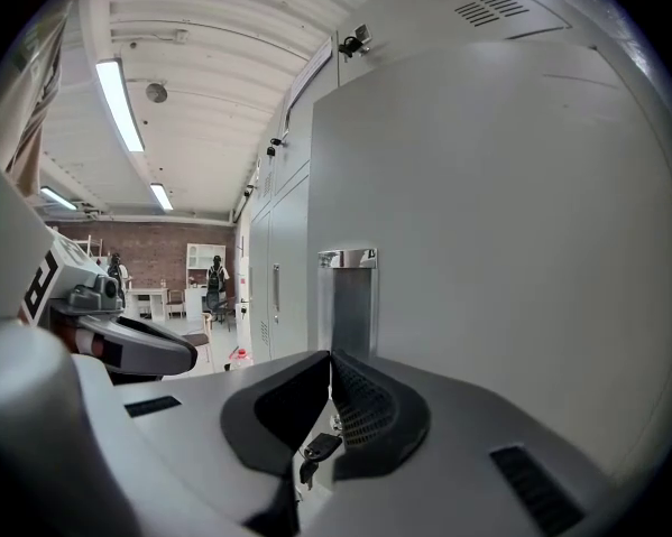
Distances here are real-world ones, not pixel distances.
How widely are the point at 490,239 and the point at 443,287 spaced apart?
0.165 feet

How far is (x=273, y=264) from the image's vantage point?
0.385m

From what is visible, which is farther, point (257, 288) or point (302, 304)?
point (257, 288)

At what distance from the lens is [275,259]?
0.374m

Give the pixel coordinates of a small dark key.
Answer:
(312, 446)

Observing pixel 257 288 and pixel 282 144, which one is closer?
pixel 282 144

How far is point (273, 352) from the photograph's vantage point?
401 millimetres

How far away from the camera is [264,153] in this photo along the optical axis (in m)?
0.549

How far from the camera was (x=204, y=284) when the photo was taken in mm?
3424

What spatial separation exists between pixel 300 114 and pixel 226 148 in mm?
2454

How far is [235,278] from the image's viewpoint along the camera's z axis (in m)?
3.831

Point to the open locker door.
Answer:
(500,237)

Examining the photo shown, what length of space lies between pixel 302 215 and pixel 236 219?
4.280 meters

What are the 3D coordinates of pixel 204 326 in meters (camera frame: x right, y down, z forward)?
(-1.561, 0.703, 1.665)

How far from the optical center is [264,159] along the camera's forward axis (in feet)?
1.748

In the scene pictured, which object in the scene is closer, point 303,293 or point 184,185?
point 303,293

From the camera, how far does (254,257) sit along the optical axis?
557mm

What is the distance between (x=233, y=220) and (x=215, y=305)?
6.803 feet

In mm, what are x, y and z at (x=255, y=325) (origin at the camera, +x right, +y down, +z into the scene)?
(-289, 207, 559)
